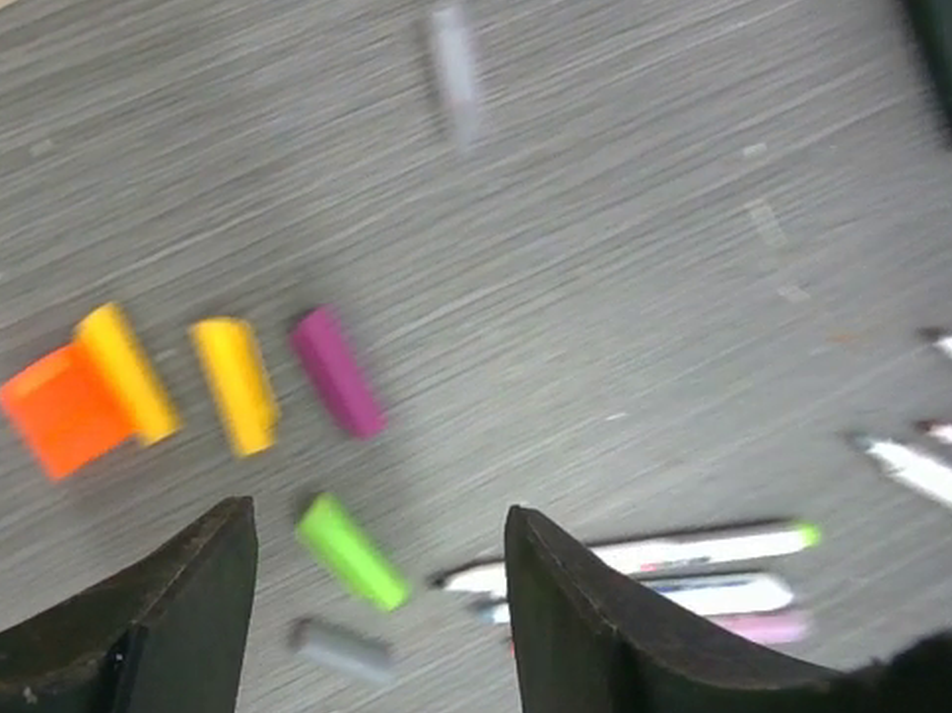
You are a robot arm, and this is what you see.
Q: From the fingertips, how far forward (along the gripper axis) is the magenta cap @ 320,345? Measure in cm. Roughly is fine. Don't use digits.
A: nine centimetres
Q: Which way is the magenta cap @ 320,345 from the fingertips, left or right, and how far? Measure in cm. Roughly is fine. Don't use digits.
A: two centimetres left
